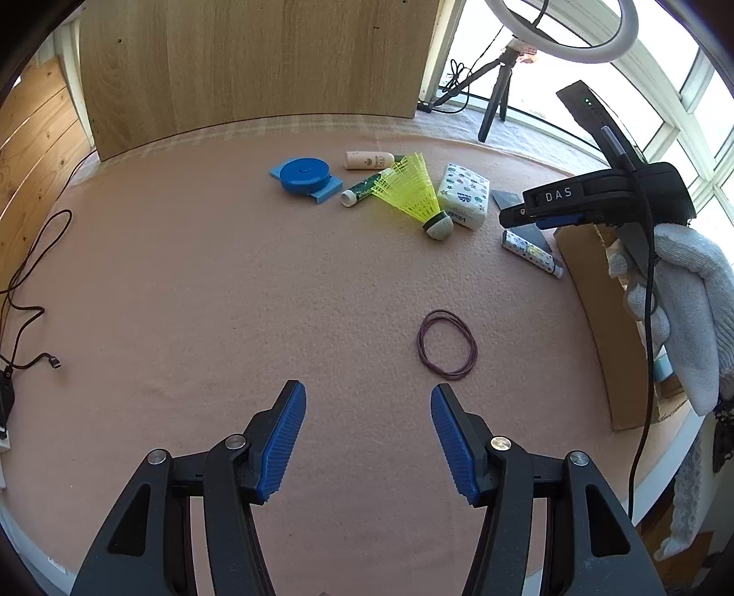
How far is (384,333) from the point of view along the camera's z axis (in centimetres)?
20.7

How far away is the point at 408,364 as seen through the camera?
0.199 m

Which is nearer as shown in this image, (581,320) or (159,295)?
(159,295)

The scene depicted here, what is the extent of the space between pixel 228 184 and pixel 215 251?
9.5 centimetres

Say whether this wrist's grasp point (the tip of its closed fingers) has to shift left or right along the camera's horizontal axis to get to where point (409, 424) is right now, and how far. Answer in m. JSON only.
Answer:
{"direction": "right", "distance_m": 0.028}

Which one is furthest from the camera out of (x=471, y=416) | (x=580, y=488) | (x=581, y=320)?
(x=581, y=320)

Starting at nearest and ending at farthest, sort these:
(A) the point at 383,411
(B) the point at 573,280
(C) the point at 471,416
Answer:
(C) the point at 471,416
(A) the point at 383,411
(B) the point at 573,280

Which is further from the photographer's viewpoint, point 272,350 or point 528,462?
point 272,350

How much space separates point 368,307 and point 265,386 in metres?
0.094

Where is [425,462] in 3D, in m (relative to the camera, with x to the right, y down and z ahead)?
(0.038, 0.101, 0.170)

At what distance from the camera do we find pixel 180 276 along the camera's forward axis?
0.201 metres

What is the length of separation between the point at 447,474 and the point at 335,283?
165mm

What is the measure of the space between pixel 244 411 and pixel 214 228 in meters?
0.168

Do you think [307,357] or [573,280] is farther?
[573,280]

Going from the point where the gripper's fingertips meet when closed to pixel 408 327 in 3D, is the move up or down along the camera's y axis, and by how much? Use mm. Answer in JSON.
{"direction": "up", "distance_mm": 25}

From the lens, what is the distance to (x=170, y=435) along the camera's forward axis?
0.149 m

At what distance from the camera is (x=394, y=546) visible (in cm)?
14.0

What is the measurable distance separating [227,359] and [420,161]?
229 millimetres

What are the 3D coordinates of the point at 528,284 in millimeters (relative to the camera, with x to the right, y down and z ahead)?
(160, -29, 251)

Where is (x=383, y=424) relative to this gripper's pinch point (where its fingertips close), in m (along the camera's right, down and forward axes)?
(0.010, 0.039, 0.048)

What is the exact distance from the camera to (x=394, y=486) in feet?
0.526

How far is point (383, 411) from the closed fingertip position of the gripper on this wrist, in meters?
0.061

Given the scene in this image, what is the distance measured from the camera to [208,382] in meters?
0.171

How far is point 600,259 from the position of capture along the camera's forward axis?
21.9 centimetres

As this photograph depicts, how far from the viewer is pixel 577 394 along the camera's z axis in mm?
207

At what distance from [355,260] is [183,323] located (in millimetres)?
149

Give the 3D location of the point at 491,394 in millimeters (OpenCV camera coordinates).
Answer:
(94, 62, 198)
